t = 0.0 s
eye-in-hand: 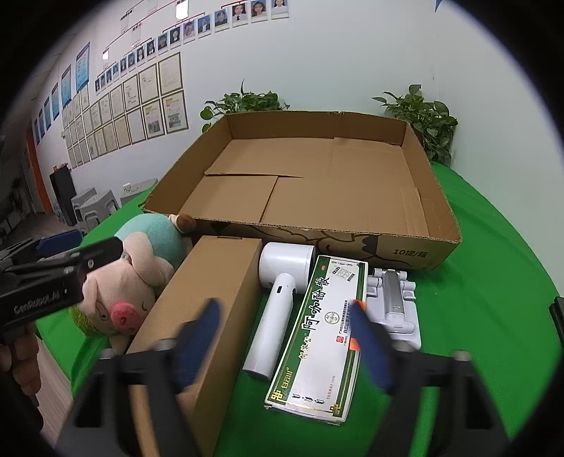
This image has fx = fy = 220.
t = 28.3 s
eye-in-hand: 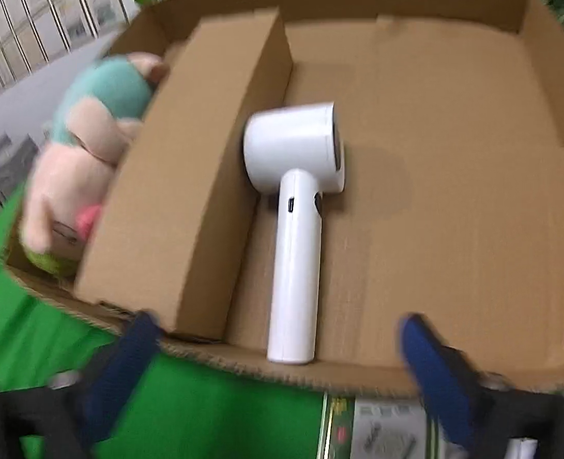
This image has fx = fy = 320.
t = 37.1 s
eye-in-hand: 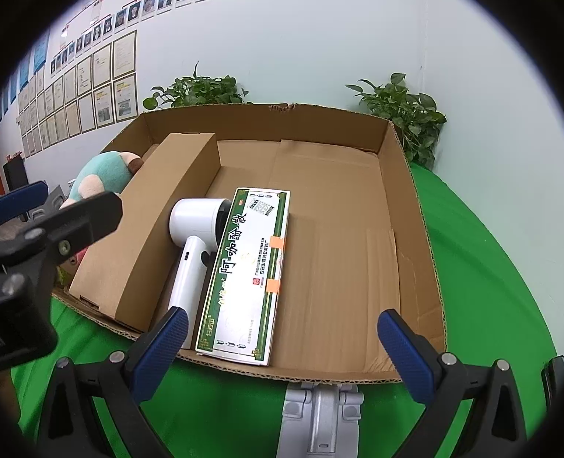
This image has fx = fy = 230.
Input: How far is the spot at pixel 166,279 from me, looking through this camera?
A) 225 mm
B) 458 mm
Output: A) 225 mm
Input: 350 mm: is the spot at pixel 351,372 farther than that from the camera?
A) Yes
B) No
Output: B) No
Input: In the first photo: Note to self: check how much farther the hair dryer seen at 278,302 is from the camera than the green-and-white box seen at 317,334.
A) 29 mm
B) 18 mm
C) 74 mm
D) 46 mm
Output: A) 29 mm
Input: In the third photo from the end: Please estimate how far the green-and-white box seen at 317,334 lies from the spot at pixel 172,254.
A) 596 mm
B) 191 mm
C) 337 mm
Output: B) 191 mm
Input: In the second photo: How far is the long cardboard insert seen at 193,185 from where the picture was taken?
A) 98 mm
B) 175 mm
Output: B) 175 mm
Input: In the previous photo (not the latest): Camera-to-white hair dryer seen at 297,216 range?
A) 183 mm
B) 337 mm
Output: A) 183 mm
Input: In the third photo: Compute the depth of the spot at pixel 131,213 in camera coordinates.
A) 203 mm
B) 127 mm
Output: A) 203 mm
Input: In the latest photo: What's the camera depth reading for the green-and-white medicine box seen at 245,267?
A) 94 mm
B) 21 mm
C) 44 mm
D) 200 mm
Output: D) 200 mm
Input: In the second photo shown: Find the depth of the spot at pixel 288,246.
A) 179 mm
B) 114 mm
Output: A) 179 mm
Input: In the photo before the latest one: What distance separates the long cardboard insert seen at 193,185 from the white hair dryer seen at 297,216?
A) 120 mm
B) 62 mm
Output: B) 62 mm
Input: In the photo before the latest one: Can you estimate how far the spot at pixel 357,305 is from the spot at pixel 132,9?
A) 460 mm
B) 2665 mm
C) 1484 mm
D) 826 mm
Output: C) 1484 mm
